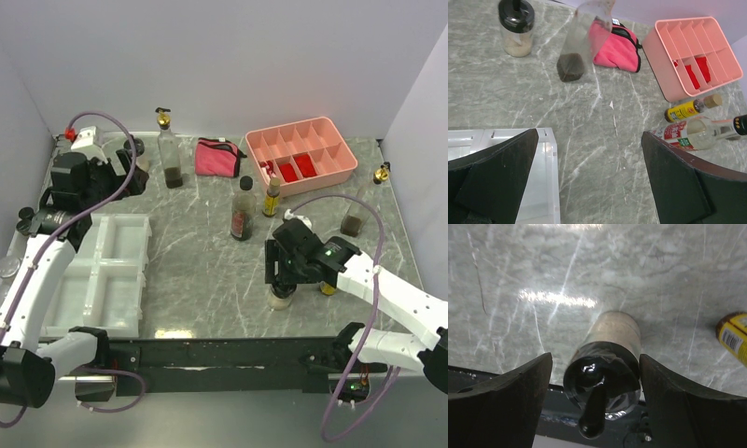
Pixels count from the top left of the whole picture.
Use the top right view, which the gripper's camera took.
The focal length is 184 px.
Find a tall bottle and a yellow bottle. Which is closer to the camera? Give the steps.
Tall bottle: pixel (576, 51), depth ≈ 34.4 cm
Yellow bottle: pixel (688, 108), depth ≈ 46.5 cm
Depths: 34.4 < 46.5
Answer: tall bottle
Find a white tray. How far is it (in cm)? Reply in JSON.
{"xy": [544, 187], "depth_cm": 36.7}
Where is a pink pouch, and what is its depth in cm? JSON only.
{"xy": [615, 44], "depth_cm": 51.4}
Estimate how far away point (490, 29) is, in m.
0.411
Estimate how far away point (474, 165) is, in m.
0.075
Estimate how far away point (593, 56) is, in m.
0.365
